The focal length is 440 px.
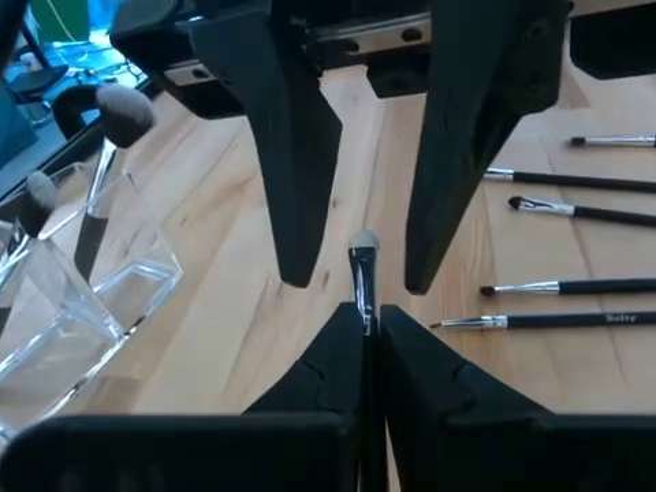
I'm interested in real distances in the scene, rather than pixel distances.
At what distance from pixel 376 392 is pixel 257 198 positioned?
0.886ft

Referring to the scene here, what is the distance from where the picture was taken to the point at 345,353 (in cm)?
7.8

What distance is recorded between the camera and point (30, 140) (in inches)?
122.79

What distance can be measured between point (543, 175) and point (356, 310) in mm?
233

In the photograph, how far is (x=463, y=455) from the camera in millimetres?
52

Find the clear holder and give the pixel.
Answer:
(53, 295)

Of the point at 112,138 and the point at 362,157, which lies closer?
the point at 112,138

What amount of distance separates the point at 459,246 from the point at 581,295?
68 millimetres

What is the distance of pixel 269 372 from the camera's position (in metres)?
0.217

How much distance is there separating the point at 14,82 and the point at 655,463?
4.430 metres

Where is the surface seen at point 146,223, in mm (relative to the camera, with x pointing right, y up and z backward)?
(-143, 18, -349)

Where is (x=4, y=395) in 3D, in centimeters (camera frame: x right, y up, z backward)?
(-17.8, -8.2, -24.2)

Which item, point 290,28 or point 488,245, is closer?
point 290,28

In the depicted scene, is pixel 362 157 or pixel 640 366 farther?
pixel 362 157

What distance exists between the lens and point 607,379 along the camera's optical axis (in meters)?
0.179

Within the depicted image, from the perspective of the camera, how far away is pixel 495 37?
10.4 cm

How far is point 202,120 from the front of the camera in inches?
19.51

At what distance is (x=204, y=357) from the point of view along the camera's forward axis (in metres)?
0.233
